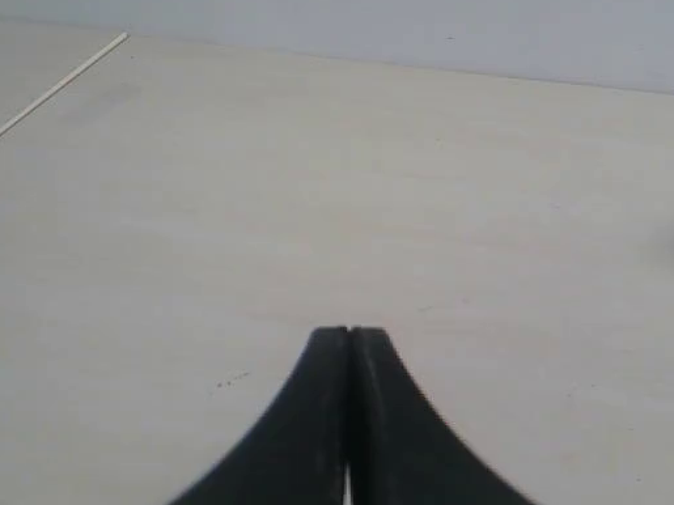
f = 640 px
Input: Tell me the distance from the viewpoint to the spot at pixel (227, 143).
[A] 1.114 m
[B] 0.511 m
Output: B
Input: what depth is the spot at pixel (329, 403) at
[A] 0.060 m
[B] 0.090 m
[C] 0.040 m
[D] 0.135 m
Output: B
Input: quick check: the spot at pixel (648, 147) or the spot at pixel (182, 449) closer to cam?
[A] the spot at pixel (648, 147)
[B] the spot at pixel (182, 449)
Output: B
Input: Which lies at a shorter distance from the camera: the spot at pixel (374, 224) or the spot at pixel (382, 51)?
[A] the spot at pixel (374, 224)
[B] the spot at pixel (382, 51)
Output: A
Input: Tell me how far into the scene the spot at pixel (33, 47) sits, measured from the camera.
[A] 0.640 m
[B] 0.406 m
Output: A
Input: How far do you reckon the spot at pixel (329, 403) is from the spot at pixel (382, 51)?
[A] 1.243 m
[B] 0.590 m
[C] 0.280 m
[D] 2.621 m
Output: B
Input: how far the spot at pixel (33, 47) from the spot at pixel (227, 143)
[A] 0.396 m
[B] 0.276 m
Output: B
